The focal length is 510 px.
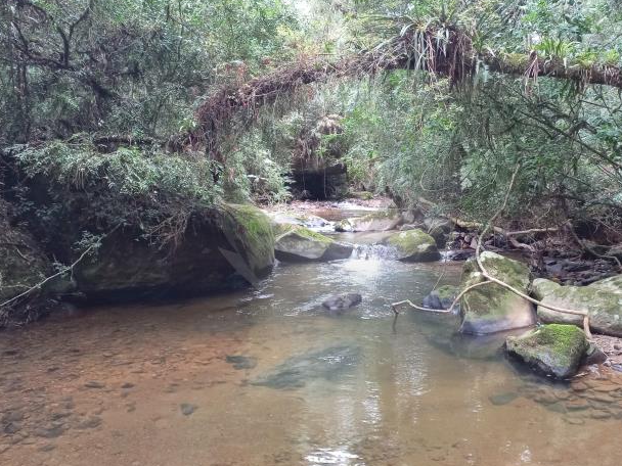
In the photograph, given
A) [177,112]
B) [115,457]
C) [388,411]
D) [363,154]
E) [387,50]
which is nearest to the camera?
[115,457]

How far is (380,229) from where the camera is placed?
50.3ft

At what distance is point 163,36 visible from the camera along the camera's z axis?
7.53 m

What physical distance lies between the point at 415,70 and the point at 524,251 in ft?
22.2

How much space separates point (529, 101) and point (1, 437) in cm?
680

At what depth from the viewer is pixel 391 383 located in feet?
16.6

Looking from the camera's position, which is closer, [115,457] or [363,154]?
[115,457]

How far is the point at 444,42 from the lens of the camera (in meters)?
6.17

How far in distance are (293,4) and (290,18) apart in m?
0.99

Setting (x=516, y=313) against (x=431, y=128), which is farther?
(x=431, y=128)

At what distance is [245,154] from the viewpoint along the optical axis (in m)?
9.38

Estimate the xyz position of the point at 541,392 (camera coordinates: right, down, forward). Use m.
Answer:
(2.15, 1.49, 4.72)

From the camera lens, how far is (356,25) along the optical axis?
6734 millimetres

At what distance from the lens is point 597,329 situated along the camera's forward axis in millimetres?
6022

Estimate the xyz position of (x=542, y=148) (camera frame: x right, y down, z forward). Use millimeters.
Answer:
(3391, -1235, 7379)

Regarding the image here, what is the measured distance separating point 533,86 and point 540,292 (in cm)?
279

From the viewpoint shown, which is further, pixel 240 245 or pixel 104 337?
pixel 240 245

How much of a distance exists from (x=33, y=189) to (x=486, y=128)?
6659mm

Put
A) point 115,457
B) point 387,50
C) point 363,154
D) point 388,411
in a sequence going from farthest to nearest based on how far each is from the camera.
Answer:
point 363,154
point 387,50
point 388,411
point 115,457

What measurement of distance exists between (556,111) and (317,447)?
563 cm

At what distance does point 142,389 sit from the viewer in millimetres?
4963

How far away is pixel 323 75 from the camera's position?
23.0 ft

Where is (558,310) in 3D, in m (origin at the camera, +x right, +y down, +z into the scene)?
(2.82, 0.88, 5.76)
